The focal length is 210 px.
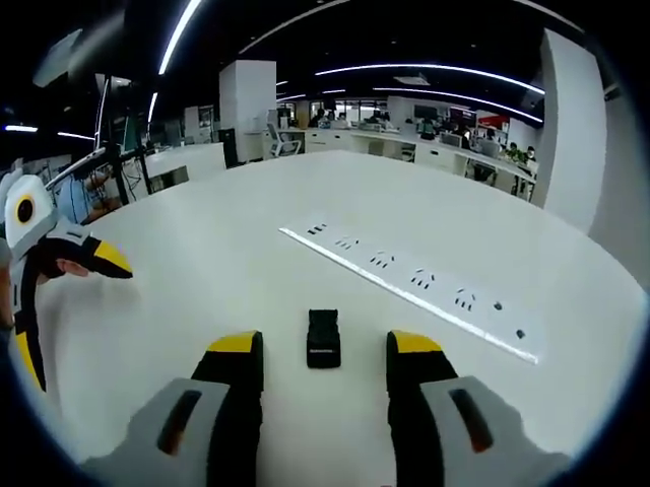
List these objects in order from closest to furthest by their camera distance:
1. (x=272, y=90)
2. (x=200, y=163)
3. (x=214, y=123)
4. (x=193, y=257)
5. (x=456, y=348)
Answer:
(x=456, y=348) → (x=193, y=257) → (x=200, y=163) → (x=272, y=90) → (x=214, y=123)

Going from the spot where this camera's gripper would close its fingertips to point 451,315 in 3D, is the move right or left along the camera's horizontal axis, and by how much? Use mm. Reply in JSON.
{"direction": "right", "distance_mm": 87}

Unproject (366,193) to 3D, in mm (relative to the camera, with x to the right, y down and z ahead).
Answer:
(73, -87, 363)

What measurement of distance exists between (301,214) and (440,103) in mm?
5134

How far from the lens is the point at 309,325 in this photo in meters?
0.133

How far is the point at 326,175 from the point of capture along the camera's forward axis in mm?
472

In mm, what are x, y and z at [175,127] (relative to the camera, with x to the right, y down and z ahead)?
(-3754, -2924, 3845)

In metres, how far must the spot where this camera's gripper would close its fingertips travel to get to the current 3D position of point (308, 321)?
0.026

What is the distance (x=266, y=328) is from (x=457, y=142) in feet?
12.842

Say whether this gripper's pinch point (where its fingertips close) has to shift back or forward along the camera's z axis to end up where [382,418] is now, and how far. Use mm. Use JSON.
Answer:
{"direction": "back", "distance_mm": 47}

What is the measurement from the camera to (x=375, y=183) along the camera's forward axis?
0.417m

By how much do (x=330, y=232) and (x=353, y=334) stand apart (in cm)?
13.5

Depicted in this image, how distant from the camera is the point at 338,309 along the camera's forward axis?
149 millimetres

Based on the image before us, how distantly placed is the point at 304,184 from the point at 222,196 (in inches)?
6.29

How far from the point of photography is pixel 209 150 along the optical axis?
162.4 cm

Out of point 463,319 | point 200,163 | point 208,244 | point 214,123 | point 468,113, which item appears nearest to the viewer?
point 463,319

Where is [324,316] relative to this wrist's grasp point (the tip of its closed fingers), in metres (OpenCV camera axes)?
(-0.011, -0.006, 0.010)

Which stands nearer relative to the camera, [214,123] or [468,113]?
[468,113]

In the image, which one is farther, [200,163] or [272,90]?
[272,90]

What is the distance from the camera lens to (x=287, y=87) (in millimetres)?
4415

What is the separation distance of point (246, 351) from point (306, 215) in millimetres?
215

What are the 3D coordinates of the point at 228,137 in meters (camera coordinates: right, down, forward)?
(-2.097, -2.309, 3.939)

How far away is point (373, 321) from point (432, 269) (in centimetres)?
8.8

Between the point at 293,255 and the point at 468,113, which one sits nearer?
the point at 293,255

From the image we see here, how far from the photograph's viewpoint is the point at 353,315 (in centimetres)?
14.5

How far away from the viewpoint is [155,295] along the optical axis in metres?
0.149

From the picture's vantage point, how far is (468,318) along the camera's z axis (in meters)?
0.132
